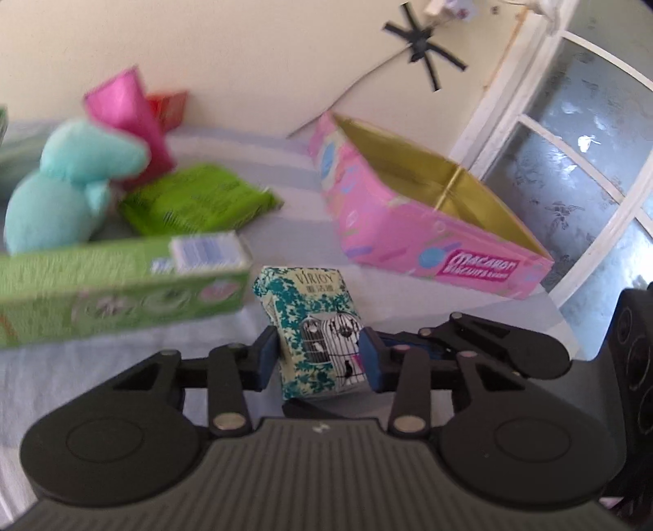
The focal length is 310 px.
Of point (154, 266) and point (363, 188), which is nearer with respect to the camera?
point (154, 266)

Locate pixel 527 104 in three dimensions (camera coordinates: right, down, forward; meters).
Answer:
(0.474, -0.359, 0.506)

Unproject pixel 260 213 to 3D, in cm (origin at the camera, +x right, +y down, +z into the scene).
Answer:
(-4.9, -4.1, 25.2)

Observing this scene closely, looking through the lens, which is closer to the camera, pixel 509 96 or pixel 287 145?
pixel 287 145

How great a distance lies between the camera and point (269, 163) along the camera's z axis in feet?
1.165

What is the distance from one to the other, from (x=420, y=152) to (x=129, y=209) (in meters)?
0.475

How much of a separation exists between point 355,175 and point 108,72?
35.3cm

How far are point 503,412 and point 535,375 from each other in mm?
106

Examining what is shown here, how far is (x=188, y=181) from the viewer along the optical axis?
0.218m

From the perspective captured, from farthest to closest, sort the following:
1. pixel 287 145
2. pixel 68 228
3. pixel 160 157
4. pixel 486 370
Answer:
pixel 287 145, pixel 160 157, pixel 68 228, pixel 486 370

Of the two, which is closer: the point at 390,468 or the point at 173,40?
the point at 390,468

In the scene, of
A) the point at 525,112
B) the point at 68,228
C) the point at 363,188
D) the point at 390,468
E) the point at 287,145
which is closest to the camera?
the point at 390,468

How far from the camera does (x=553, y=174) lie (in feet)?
1.596

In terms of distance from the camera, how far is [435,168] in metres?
0.524

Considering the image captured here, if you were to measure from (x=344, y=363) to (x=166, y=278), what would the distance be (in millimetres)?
93

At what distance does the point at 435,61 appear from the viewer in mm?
457

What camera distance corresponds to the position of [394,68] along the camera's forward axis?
1.461 feet

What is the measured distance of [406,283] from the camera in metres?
0.267

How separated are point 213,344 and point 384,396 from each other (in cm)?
10.4

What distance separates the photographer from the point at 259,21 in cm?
31.2

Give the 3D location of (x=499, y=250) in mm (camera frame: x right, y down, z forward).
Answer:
(182, -12, 270)

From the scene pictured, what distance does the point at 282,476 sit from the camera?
0.147 feet

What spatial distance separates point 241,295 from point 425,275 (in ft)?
0.593
